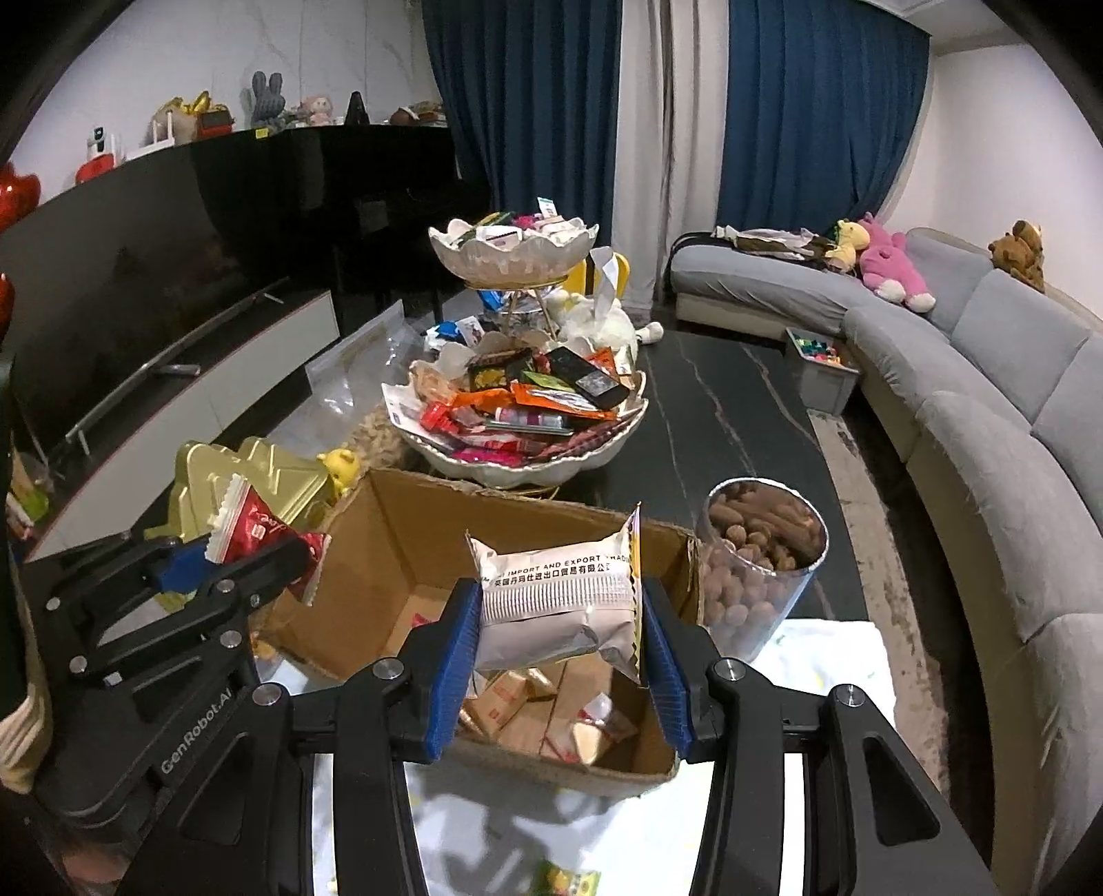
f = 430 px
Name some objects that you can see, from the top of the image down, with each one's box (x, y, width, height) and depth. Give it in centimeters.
1. yellow toy figurine: [824, 220, 47, 54]; 157.9 cm
2. gray storage bin: [785, 327, 75, 89]; 130.6 cm
3. yellow toy figurine: [317, 448, 44, 49]; 41.3 cm
4. brown cardboard box: [261, 470, 439, 328]; 33.1 cm
5. clear jar of nuts: [697, 478, 132, 184]; 31.1 cm

